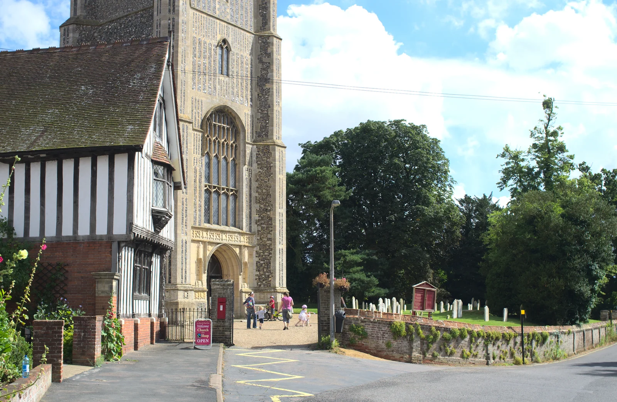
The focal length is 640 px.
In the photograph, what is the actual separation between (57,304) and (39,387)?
687cm

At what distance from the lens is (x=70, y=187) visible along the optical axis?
16.7 meters

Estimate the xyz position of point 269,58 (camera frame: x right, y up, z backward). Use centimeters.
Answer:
(-217, 789, -3538)

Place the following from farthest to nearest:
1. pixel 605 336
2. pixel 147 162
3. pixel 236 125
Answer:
pixel 605 336
pixel 236 125
pixel 147 162

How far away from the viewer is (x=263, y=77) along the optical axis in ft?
116

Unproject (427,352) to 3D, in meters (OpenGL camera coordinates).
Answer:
(4.21, -5.34, -22.58)

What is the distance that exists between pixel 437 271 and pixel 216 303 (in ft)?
112

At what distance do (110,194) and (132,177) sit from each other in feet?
2.54

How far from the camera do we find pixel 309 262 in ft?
151

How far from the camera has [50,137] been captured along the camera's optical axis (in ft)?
54.7

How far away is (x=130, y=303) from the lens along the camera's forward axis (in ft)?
56.4

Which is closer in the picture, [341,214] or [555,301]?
[555,301]

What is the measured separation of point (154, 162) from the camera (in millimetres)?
18219

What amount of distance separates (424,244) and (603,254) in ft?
44.9

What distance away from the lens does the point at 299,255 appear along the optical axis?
44.5m

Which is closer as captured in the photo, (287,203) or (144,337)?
(144,337)

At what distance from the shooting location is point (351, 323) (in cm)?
2230

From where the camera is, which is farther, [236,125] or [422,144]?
[422,144]

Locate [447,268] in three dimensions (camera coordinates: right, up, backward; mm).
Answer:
(11021, -5350, -50781)

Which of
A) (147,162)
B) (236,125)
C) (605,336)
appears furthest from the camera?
(605,336)

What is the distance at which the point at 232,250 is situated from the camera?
33.5 m

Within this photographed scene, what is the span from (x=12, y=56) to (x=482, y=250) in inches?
1547

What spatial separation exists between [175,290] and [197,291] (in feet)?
5.43
